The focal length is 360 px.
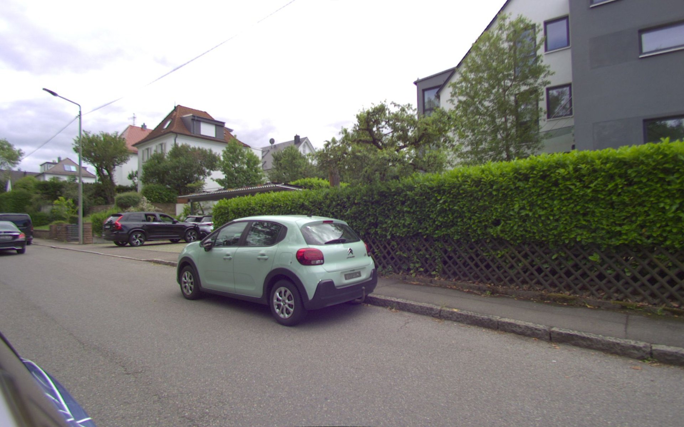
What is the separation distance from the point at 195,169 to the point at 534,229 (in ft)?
96.7

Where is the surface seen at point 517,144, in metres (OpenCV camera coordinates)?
(6.64, -2.42, 13.05)

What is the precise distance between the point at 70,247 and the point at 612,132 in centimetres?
2584

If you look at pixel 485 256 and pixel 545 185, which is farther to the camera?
pixel 485 256

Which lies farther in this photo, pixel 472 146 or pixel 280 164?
pixel 280 164

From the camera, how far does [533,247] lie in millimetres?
5865

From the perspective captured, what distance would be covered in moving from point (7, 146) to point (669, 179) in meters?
82.5

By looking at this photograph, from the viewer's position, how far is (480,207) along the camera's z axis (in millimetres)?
6428

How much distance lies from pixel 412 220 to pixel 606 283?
10.8 ft

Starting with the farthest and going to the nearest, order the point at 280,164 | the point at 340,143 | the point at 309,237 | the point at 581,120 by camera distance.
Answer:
the point at 280,164, the point at 581,120, the point at 340,143, the point at 309,237

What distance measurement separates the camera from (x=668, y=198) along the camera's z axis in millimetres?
4743

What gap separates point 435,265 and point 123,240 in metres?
16.3

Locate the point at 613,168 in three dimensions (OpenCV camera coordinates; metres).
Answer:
(4.12, -0.64, 5.29)

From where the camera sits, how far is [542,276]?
6124 mm

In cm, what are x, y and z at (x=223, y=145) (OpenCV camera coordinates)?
(-1249, -719, 3913)

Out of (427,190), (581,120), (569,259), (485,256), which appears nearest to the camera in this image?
(569,259)

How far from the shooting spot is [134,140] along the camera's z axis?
46.8m

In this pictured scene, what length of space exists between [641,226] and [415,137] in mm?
5315

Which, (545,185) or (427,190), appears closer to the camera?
(545,185)

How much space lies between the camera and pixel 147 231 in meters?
18.2

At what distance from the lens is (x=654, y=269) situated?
4.78 m

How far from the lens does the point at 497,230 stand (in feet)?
20.4

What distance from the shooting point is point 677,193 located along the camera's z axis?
15.3 ft
